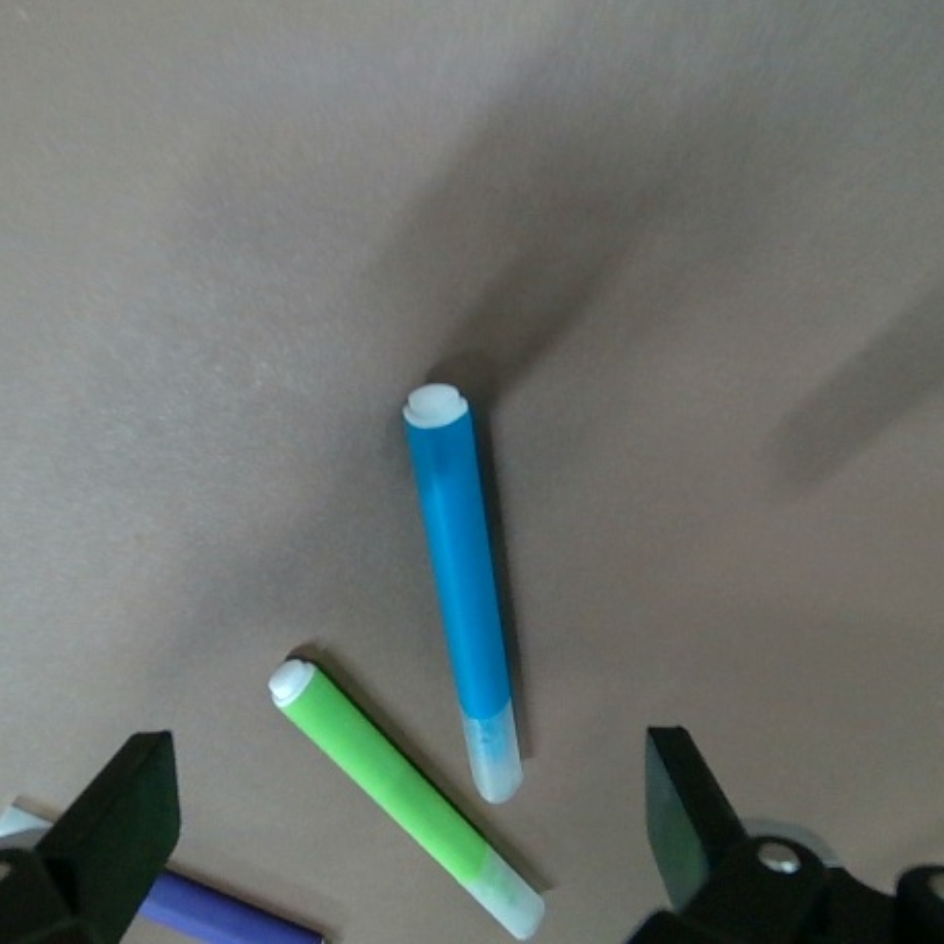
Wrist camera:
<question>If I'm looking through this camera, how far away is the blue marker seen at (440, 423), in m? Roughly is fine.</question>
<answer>Somewhere near 0.18 metres.</answer>
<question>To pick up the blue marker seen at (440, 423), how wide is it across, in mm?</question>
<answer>14 millimetres wide.</answer>
